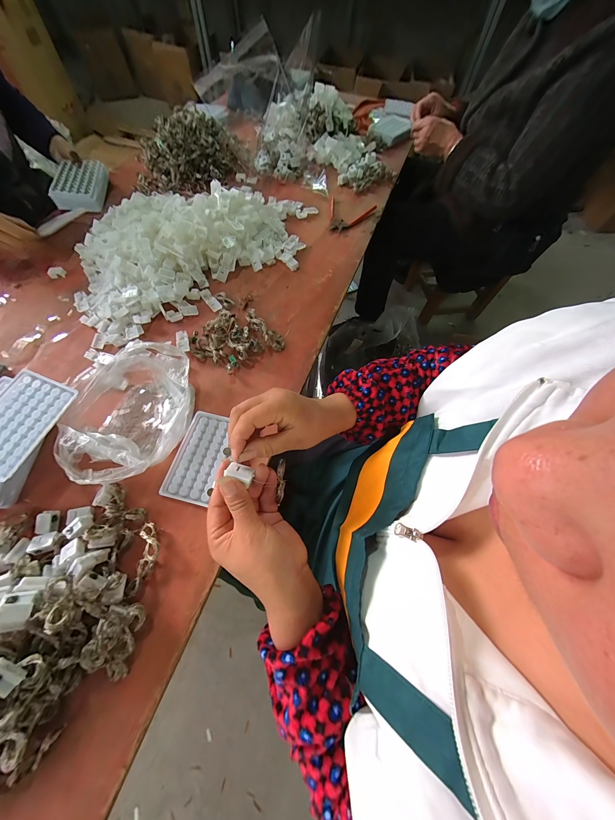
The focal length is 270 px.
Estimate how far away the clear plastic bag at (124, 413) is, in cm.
38.8
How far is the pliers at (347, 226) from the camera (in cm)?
65.0
